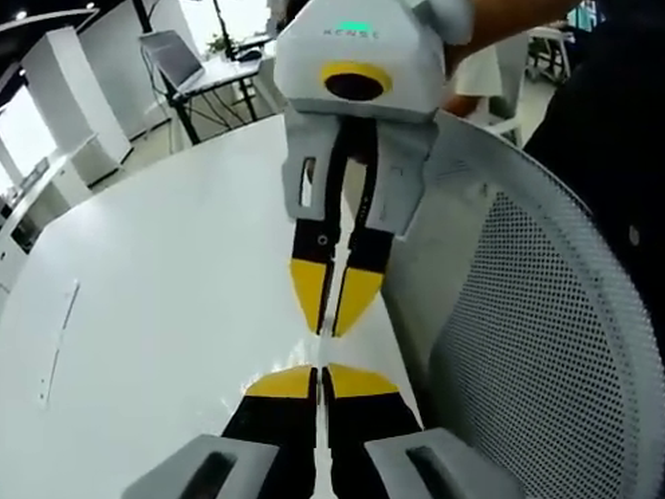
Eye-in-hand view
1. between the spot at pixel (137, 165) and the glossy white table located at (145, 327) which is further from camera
spot at pixel (137, 165)
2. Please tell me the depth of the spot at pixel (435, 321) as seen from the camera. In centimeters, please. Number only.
27.0
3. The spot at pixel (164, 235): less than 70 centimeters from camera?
yes
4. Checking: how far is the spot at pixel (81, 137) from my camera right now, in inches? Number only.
105.8
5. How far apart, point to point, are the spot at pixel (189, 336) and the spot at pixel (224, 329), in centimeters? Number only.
5.1
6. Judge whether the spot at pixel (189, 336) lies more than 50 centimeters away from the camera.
no
